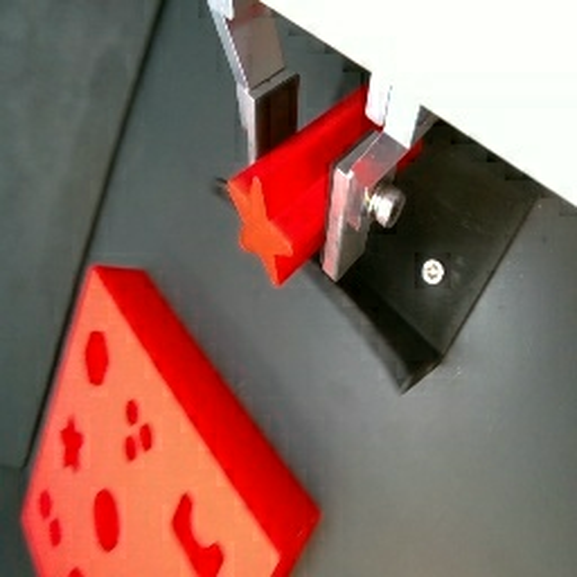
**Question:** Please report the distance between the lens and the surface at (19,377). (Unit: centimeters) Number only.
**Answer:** 42.0

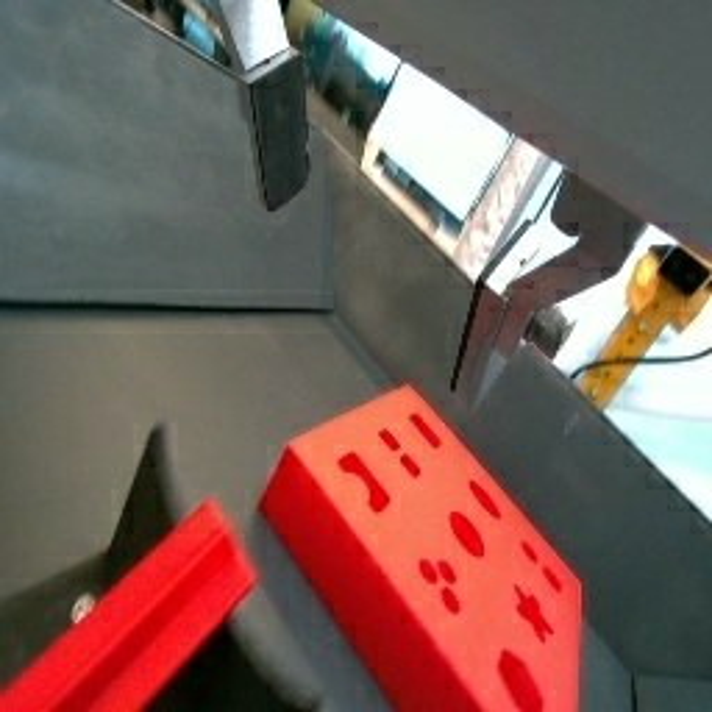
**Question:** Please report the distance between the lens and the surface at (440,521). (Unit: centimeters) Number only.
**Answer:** 34.9

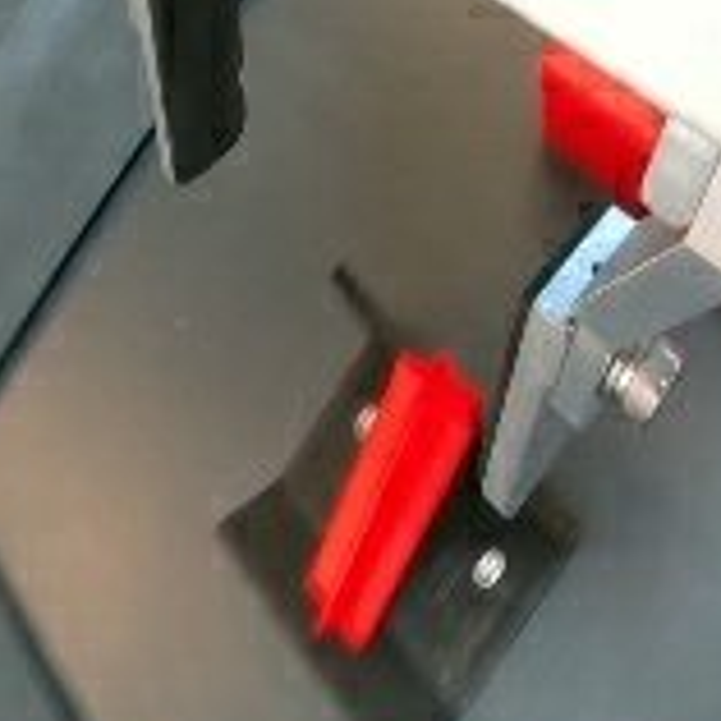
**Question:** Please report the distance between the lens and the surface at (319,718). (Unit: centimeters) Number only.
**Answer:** 33.2

